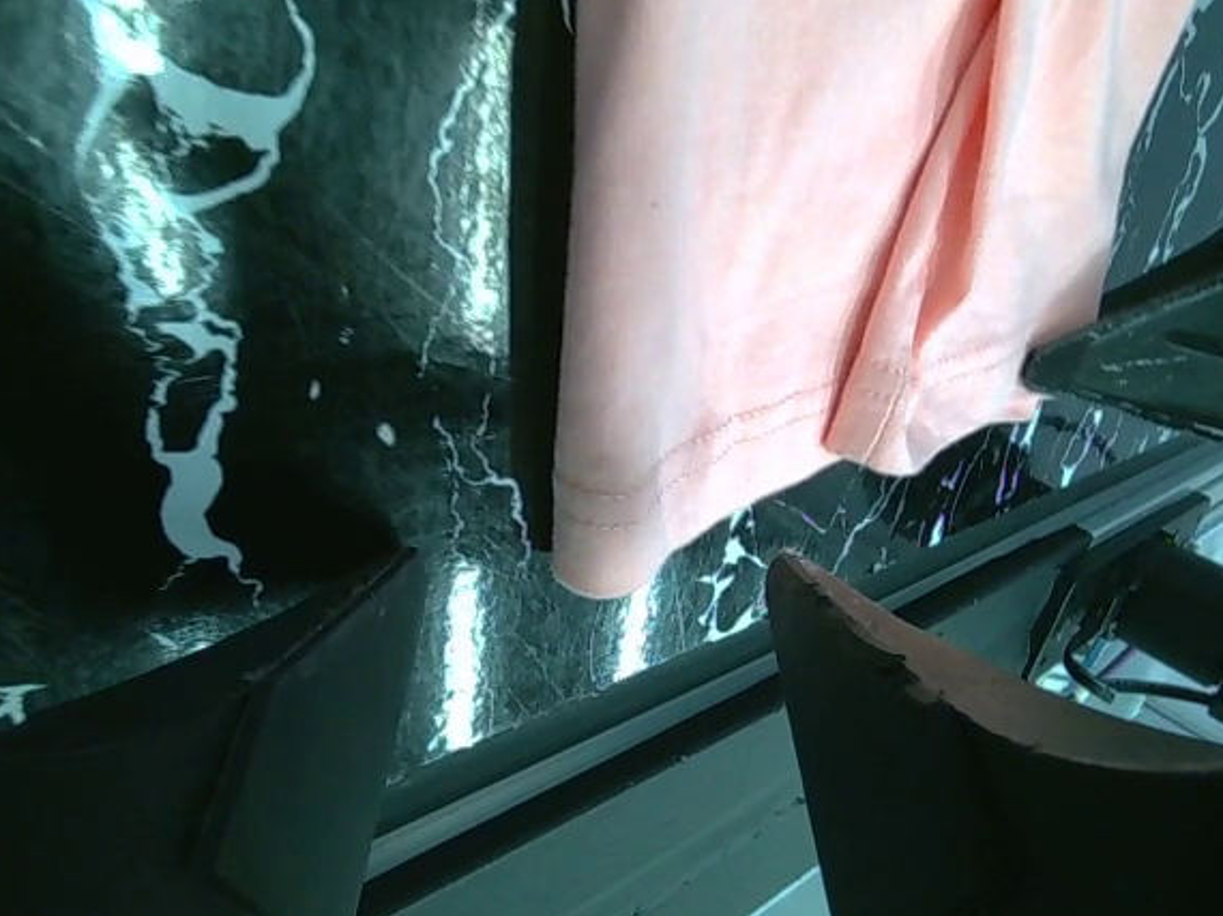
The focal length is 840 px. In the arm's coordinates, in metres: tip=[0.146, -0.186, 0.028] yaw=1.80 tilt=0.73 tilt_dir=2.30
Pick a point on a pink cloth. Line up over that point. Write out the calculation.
Pink cloth: at (850, 155)
Going straight down, the gripper lands at: (518, 519)
Offset right in the picture ~ 0.078 m
Offset up in the picture ~ 0.062 m
Picture right, in the arm's axes = (cos(yaw), sin(yaw)) = (cos(1.80), sin(1.80)) = (-0.227, 0.974)
Picture up, in the arm's axes = (-sin(yaw), cos(yaw)) = (-0.974, -0.227)
Move = offset right * picture right + offset up * picture up = 0.078 * (-0.227, 0.974) + 0.062 * (-0.974, -0.227) = (-0.078, 0.062) m
Target = tip + move = (0.146, -0.186) + (-0.078, 0.062) = (0.068, -0.124) m
Distance to move = sqrt((-0.078)**2 + 0.062**2) = 0.100 m
Already lined up (within 0.02 m)? 0.100 >= 0.02, so no
